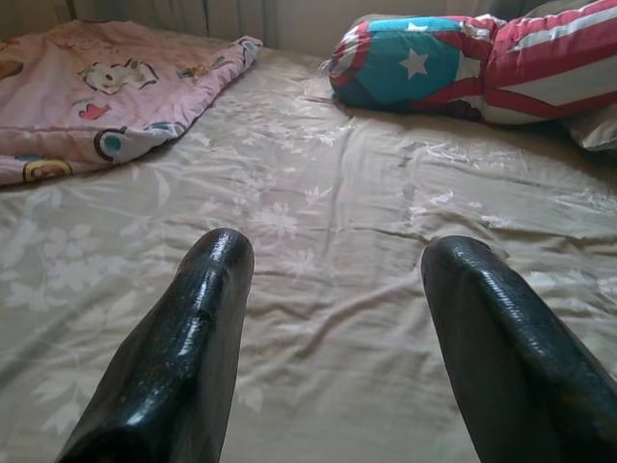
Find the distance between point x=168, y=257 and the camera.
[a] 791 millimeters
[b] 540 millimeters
[b]
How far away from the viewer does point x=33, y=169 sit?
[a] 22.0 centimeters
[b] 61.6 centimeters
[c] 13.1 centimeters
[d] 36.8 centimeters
[b]
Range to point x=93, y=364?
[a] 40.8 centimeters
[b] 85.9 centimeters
[a]
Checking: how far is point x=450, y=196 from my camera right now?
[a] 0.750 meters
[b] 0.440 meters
[a]
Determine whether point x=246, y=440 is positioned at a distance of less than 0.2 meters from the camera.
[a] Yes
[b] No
[b]
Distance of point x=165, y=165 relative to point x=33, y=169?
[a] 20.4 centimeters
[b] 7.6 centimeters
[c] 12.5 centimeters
[a]
